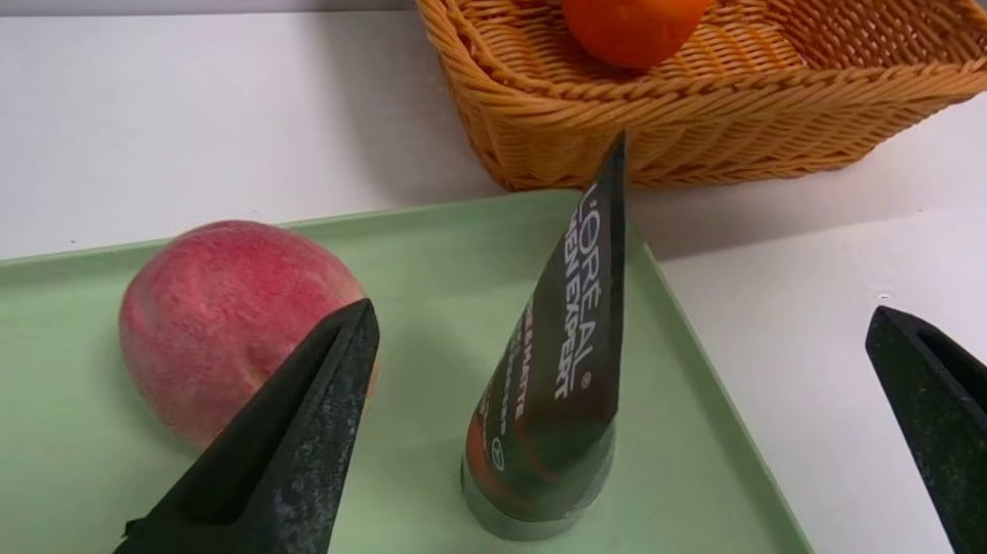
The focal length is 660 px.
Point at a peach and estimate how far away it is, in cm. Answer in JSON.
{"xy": [213, 320], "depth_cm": 17.4}
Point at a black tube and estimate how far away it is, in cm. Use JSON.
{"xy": [550, 400], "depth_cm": 14.4}
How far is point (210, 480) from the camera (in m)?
0.08
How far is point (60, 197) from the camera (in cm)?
26.9
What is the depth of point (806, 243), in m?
0.35
